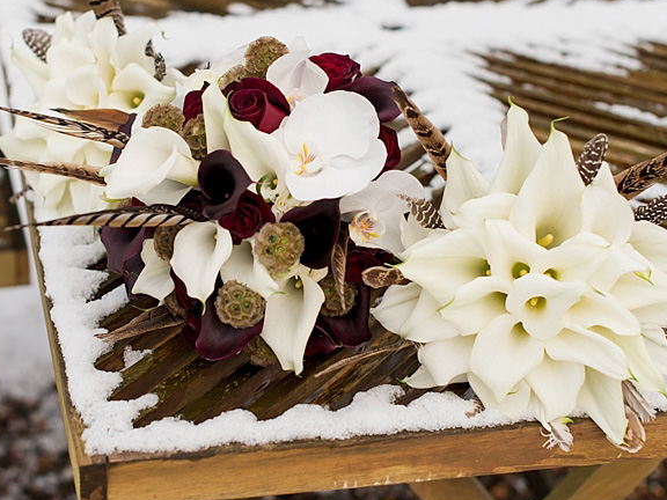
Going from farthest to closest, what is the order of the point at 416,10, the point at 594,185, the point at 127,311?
the point at 416,10
the point at 127,311
the point at 594,185

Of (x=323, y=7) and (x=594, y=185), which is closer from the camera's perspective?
(x=594, y=185)

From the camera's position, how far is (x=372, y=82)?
1076 mm

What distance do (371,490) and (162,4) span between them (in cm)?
122

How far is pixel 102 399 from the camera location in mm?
1038

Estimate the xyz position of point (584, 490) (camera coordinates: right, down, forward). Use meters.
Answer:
(0.35, 0.34, 1.43)

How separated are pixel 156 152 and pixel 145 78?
21 centimetres

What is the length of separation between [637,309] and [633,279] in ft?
0.11

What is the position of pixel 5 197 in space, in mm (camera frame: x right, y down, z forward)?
(-704, -113, 2082)

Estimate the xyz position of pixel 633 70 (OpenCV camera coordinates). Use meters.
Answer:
(0.55, -0.33, 1.86)

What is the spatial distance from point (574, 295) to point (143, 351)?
488mm

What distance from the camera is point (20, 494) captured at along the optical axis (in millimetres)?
2326

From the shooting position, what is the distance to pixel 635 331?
94 centimetres

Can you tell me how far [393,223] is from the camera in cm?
104

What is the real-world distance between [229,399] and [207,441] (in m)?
0.07

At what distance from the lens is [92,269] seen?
1249 mm

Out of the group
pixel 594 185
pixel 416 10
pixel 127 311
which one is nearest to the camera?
pixel 594 185

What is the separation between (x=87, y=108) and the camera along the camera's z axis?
1.20m

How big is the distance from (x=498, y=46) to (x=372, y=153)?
0.98m

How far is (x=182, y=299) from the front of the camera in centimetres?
105

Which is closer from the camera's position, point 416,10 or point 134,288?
point 134,288

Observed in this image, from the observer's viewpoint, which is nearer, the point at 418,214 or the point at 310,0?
the point at 418,214

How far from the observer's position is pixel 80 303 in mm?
1177
